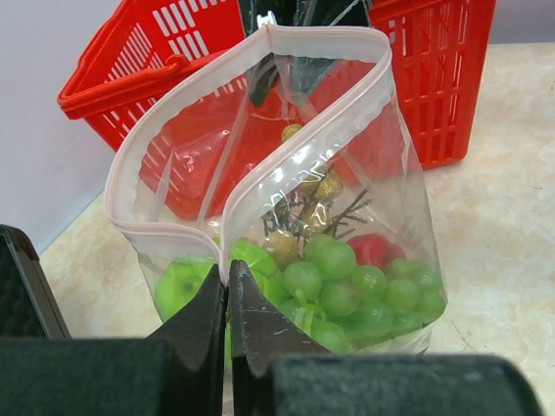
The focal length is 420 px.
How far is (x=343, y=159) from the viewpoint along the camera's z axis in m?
0.17

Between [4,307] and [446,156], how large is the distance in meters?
0.52

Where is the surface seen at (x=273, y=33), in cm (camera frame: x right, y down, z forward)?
(-0.3, -9.3, 22.9)

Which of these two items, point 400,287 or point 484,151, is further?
point 484,151

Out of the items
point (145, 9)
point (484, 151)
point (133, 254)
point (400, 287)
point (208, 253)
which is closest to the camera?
point (208, 253)

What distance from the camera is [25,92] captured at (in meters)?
0.62

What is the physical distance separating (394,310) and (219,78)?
14.9 centimetres

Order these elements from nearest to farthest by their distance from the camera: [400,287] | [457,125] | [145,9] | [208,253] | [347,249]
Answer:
[208,253], [347,249], [400,287], [457,125], [145,9]

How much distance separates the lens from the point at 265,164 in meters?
0.16

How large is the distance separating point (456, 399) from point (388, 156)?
0.510 feet

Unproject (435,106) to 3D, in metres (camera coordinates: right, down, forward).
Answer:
(0.159, -0.104, 0.453)

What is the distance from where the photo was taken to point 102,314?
0.53 metres

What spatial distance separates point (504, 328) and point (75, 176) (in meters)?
0.67

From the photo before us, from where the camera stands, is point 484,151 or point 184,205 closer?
point 184,205

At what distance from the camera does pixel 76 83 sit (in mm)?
456

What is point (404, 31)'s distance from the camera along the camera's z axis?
1.269 ft

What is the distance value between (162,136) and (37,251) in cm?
60.5

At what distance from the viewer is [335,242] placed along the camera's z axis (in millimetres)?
185

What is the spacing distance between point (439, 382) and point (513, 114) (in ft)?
2.00

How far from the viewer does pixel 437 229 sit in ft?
1.55

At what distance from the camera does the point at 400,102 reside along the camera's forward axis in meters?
0.45

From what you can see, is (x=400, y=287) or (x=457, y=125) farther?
(x=457, y=125)

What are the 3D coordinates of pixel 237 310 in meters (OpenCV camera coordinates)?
(-0.009, 0.024, 0.097)
